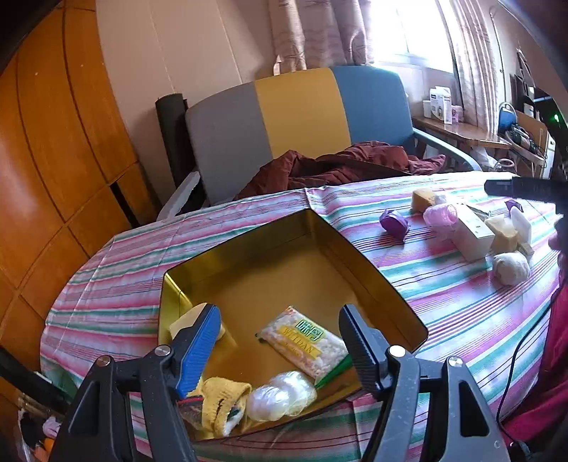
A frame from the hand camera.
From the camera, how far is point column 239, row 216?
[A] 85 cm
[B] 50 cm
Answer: B
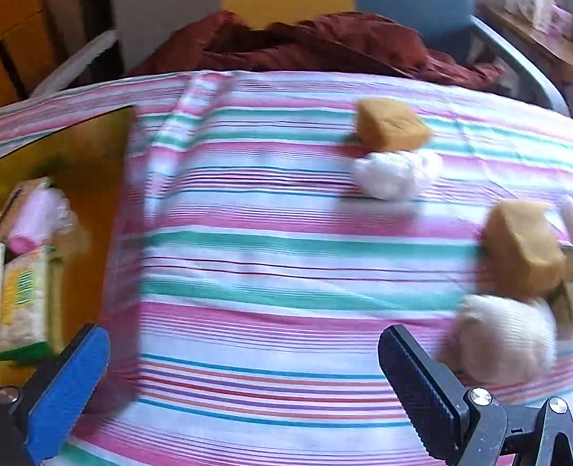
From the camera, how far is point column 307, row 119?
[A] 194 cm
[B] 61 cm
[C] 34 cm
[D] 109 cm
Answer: C
